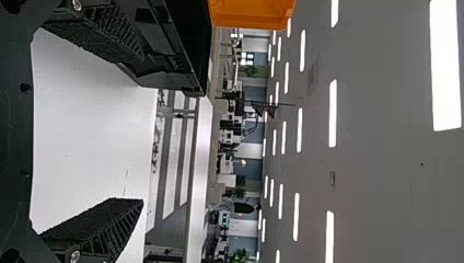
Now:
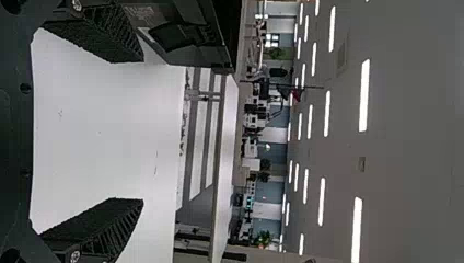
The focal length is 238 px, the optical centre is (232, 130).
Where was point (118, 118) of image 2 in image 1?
[87, 140]
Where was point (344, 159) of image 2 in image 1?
[316, 174]
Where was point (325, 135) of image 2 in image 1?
[298, 150]
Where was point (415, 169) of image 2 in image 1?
[379, 182]
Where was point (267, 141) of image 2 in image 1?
[243, 157]
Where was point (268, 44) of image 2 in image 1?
[243, 62]
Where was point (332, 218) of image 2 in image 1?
[306, 233]
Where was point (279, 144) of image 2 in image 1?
[255, 159]
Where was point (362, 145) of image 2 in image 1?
[333, 160]
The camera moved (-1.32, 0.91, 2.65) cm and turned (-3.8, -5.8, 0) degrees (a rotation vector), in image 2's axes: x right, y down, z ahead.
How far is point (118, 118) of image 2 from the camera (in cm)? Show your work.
Match in image 1: (87, 140)
Lens distortion: small
Without the rotation = (87, 140) rotated by (3.8, 5.8, 0) degrees = (118, 124)
Parallax in y = 124 - 118 = 6 px, too small to triangulate
Estimated depth: about 36.6 cm
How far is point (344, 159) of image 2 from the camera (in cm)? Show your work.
Match in image 1: (316, 174)
Lens distortion: small
Without the rotation = (316, 174) rotated by (3.8, 5.8, 0) degrees = (343, 159)
Parallax in x = 343 - 344 = -1 px, too small to triangulate
Estimated depth: about 507.3 cm
